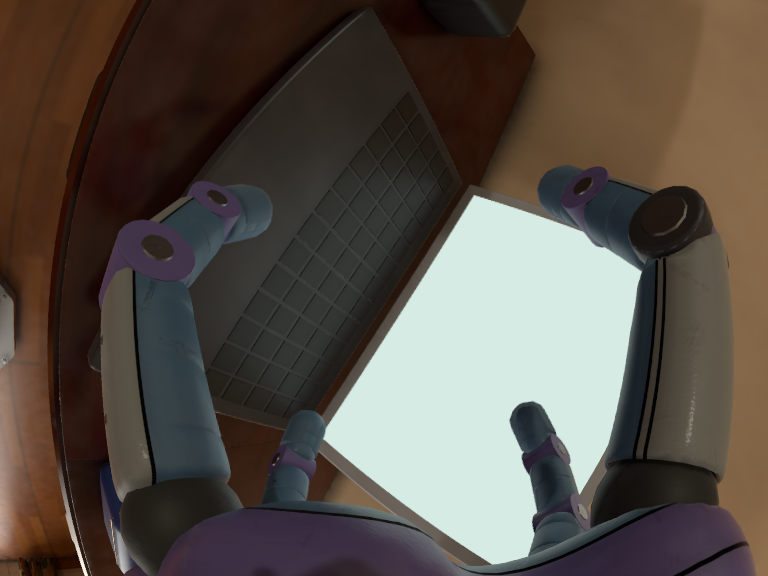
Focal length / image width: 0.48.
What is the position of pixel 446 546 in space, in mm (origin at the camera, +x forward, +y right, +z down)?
(262, 54, 221)

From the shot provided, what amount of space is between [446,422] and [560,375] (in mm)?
108

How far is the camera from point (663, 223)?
6.6cm

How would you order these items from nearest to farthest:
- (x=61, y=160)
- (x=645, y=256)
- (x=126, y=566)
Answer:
1. (x=645, y=256)
2. (x=126, y=566)
3. (x=61, y=160)

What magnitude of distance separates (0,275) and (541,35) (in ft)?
4.953

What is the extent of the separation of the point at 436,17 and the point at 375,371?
0.357 m

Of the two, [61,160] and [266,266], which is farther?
[61,160]

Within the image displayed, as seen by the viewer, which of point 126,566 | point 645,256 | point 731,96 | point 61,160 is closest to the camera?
point 645,256

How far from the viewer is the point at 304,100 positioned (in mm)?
237

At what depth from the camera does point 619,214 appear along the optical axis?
83 mm

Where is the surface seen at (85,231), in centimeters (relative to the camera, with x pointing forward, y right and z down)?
(19.8, -20.7, -3.9)

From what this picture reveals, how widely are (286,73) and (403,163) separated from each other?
0.141 meters

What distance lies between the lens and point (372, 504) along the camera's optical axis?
0.548 meters

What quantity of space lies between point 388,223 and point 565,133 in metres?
0.278

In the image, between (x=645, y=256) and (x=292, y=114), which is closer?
(x=645, y=256)

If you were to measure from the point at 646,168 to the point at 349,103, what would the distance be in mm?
344

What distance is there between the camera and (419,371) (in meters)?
0.344

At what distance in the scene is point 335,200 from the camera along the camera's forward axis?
0.292m

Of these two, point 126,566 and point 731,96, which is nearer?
point 126,566

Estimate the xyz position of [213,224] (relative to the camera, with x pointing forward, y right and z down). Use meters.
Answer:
(0.103, -0.052, -0.019)

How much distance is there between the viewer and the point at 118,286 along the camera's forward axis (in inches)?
2.54

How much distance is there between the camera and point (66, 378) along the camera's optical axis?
0.729ft

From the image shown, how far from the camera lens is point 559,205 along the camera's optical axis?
119mm
